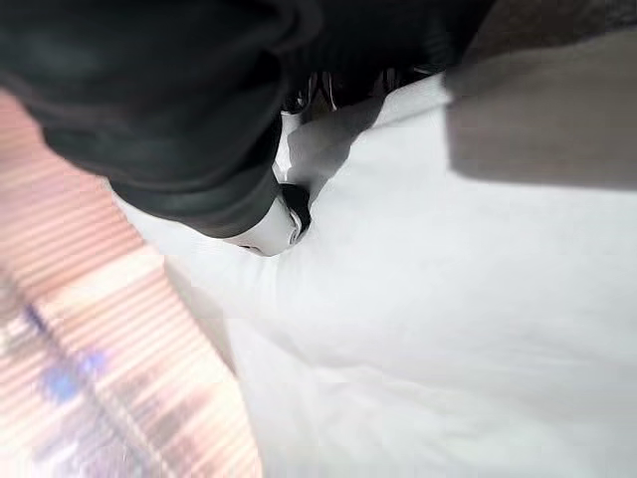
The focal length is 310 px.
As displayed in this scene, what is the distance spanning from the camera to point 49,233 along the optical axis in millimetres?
1024

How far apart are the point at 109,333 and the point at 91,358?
0.273ft

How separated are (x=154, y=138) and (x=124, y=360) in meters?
1.074

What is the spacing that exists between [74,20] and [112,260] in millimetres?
1174

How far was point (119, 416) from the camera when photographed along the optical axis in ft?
2.931

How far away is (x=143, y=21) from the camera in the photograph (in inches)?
1.82

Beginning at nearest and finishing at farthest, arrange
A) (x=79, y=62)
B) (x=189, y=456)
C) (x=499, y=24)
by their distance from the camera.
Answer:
1. (x=79, y=62)
2. (x=499, y=24)
3. (x=189, y=456)

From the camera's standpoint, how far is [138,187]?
0.077m

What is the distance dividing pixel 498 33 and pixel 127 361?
3.602ft

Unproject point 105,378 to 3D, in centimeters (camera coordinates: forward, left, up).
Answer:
(91.6, 57.6, -36.2)

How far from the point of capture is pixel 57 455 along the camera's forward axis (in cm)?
82.4

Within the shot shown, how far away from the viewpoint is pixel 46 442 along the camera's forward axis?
826 mm

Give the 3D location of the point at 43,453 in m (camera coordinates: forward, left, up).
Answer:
(0.815, 0.681, -0.522)

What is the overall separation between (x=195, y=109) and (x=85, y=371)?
1.109 meters

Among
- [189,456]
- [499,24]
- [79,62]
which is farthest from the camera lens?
[189,456]

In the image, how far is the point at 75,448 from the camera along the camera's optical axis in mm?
841

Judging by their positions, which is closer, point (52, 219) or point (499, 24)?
point (499, 24)

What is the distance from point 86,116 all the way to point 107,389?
42.70 inches

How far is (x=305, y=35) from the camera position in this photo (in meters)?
0.075

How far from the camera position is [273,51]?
2.76 inches

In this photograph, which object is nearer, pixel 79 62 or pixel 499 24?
pixel 79 62

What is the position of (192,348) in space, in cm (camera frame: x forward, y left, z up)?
(100.2, 35.3, -29.8)
